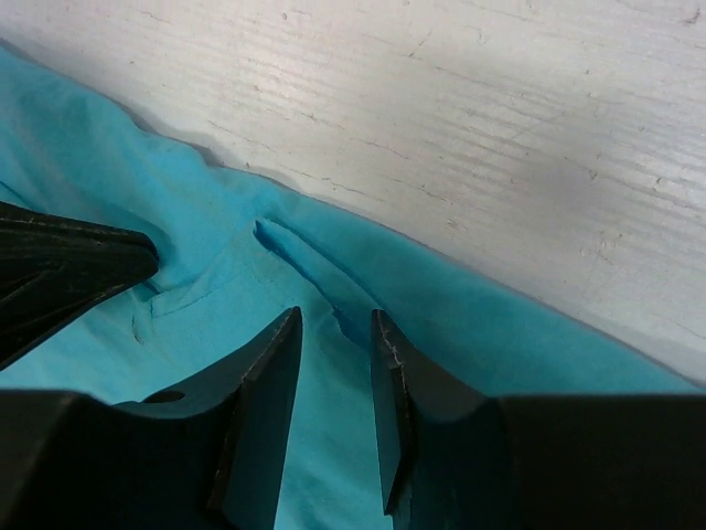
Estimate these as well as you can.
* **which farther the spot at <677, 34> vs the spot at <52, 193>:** spot at <52, 193>
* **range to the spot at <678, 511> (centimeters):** 3.0
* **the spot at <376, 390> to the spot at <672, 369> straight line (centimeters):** 8.8
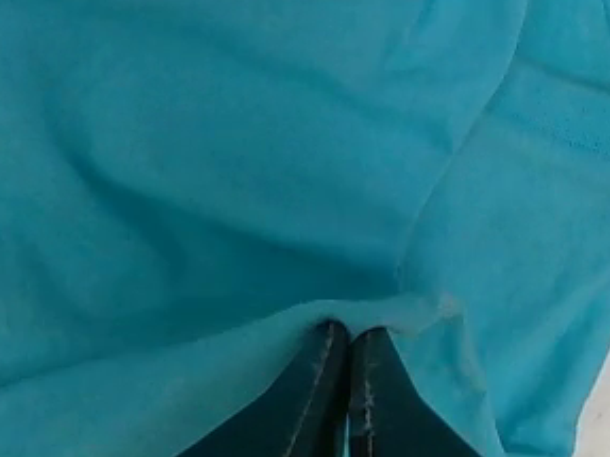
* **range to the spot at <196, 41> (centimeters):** 20.3
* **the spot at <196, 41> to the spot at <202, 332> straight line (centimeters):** 7.1
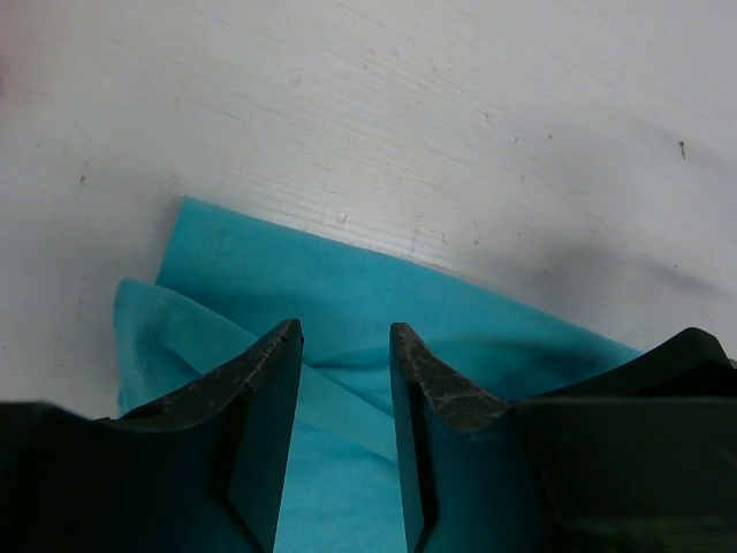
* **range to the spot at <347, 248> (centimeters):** 19.8
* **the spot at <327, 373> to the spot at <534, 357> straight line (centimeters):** 10.9
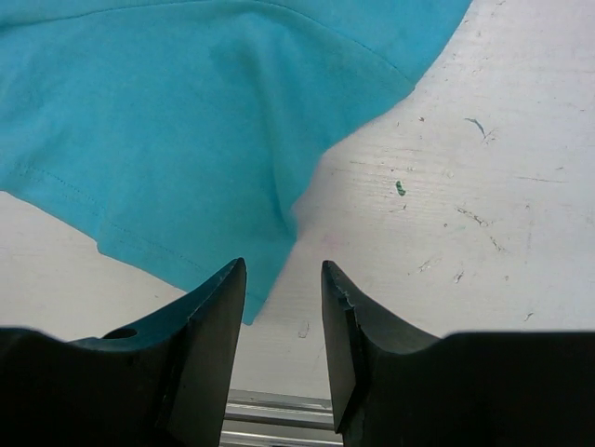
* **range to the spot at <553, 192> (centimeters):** 17.9
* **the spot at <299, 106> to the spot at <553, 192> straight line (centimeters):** 13.3
